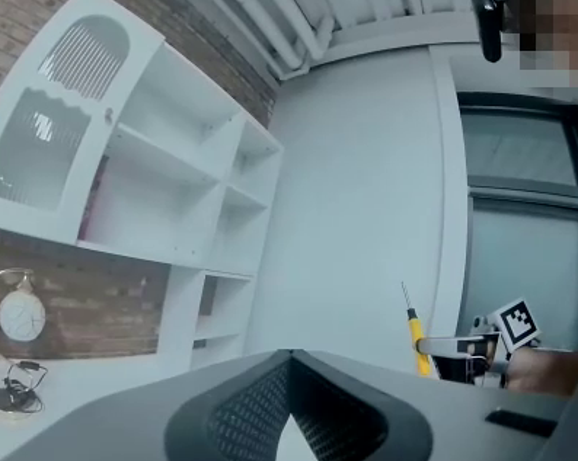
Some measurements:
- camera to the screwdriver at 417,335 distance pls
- 30.7 centimetres
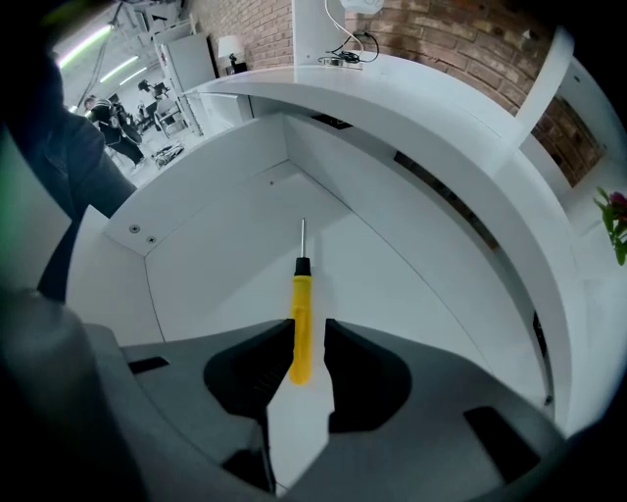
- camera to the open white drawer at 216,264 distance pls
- 15.7 centimetres
